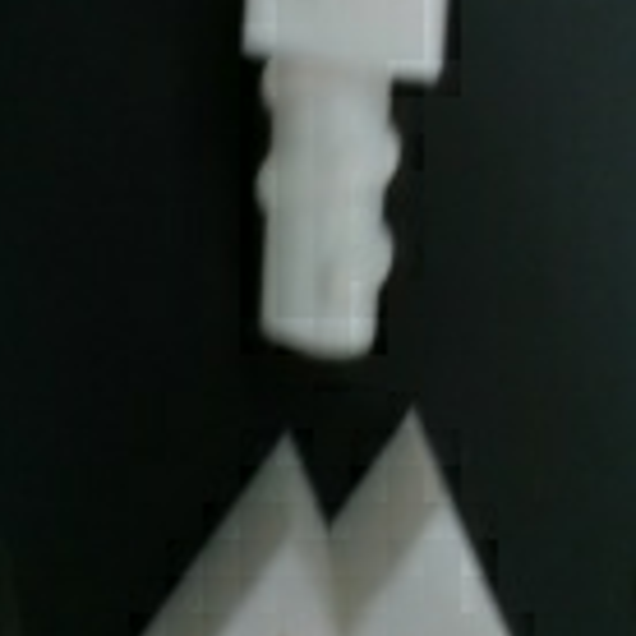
How far is the spot at [619, 421] from where the picture was taken (centimetres)? 14.9 centimeters
Given 7 centimeters, is the spot at [163, 352] nearer the camera than that? Answer yes or no. no
I'd like the distance from the camera to the spot at [76, 417]. (Unit: centimetres) 14.3 centimeters
For this image, determine the depth of the spot at [62, 292]. (Unit: centimetres) 14.0 centimeters
